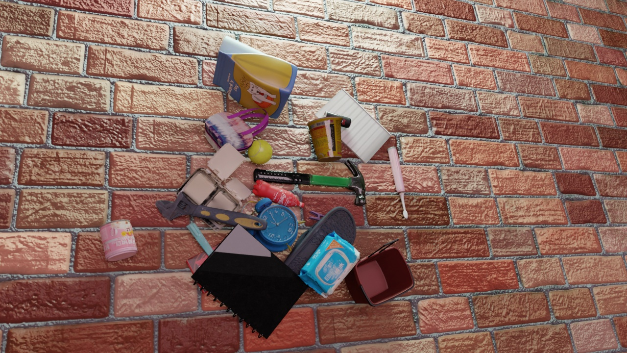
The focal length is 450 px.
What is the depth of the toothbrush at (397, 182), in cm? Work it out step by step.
Edges: (391, 146), (406, 218)
Real size across the line of sight: about 21.8 cm
Size in the image = sqrt((406 - 391)^2 + (218 - 146)^2) = 74 px
Distance = focal length * real size / size in the image = 450 * 21.8 / 74 = 132.6 cm
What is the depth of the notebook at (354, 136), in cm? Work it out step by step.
Edges: (328, 101), (379, 149)
Real size across the line of sight: about 21.2 cm
Size in the image = sqrt((379 - 328)^2 + (149 - 101)^2) = 70 px
Distance = focal length * real size / size in the image = 450 * 21.2 / 70 = 136.3 cm
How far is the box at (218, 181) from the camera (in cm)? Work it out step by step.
Edges: (194, 203), (243, 156)
Real size across the line of sight: about 17.0 cm
Size in the image = sqrt((243 - 194)^2 + (203 - 156)^2) = 68 px
Distance = focal length * real size / size in the image = 450 * 17.0 / 68 = 112.5 cm
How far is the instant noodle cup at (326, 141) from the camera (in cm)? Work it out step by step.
Edges: (325, 116), (325, 161)
Real size across the line of sight: about 12.7 cm
Size in the image = 161 - 116 = 45 px
Distance = focal length * real size / size in the image = 450 * 12.7 / 45 = 127.0 cm
